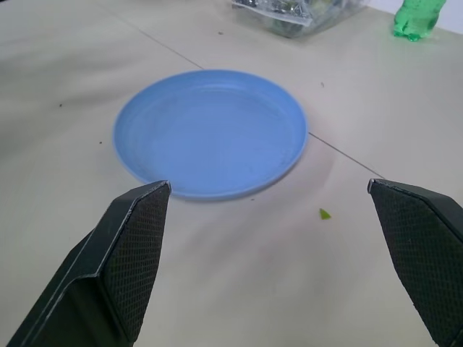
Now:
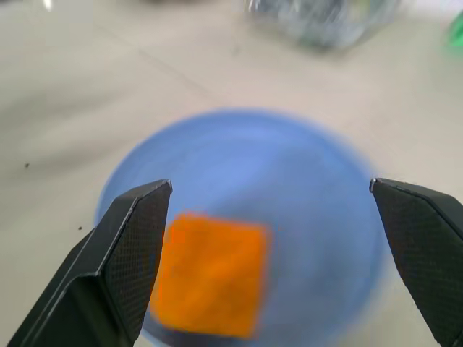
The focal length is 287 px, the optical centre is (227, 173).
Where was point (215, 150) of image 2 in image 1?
[193, 96]
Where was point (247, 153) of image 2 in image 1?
[216, 99]
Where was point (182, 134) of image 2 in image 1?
[170, 85]
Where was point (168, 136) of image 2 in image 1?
[160, 84]
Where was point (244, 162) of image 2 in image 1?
[213, 105]
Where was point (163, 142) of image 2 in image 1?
[155, 89]
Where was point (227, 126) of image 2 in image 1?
[203, 81]
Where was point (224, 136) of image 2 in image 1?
[201, 88]
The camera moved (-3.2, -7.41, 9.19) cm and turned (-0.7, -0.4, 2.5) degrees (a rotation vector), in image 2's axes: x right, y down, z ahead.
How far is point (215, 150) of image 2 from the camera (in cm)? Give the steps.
Same point in image 1: (193, 96)
Lens distortion: small
Without the rotation = (193, 96) rotated by (0.7, 0.4, -2.5) degrees = (192, 94)
Parallax in y = 94 - 150 = -56 px
Pixels from centre = 94 - 173 = -79 px
Depth = (focal length * move down - pixels from centre * move ahead) / parallax = (287 * (-7.41) - (-79) * 9.19) / (-56) = (-2126.67 - (-726.01)) / (-56) = -1400.66 / (-56) = 25.0 cm
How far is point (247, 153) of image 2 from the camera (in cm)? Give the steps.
Same point in image 1: (216, 99)
Lens distortion: small
Without the rotation = (216, 99) rotated by (0.7, 0.4, -2.5) degrees = (215, 96)
Parallax in y = 96 - 153 = -57 px
Pixels from centre = 96 - 173 = -77 px
Depth = (focal length * move down - pixels from centre * move ahead) / parallax = (287 * (-7.41) - (-77) * 9.19) / (-57) = (-2126.67 - (-707.63)) / (-57) = -1419.04 / (-57) = 24.9 cm
